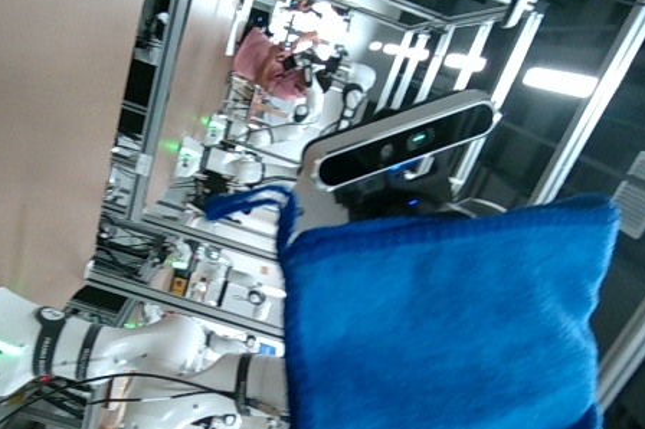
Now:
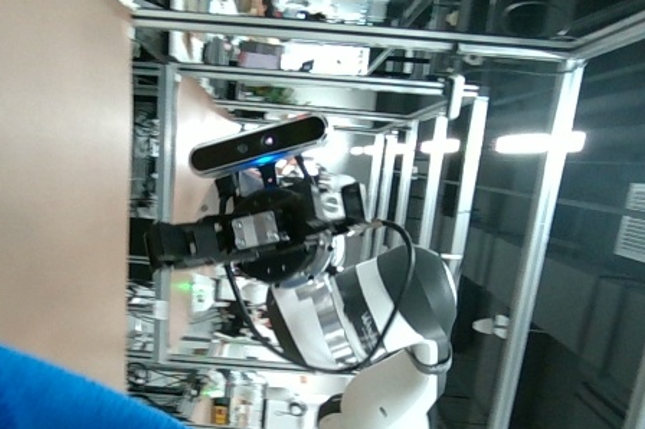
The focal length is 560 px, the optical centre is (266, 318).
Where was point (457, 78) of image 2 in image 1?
out of view
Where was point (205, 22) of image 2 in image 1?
out of view
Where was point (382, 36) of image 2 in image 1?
out of view
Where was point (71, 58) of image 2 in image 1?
out of view
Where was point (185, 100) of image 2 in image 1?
out of view
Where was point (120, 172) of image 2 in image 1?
out of view
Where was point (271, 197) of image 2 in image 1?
moved
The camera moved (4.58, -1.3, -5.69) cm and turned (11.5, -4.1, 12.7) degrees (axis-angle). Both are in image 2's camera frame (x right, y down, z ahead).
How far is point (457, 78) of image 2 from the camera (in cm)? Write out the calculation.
Match in image 1: out of view, so can't triangulate
Depth: about 139.3 cm
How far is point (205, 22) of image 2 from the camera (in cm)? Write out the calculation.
Match in image 1: out of view, so can't triangulate
Depth: about 138.8 cm
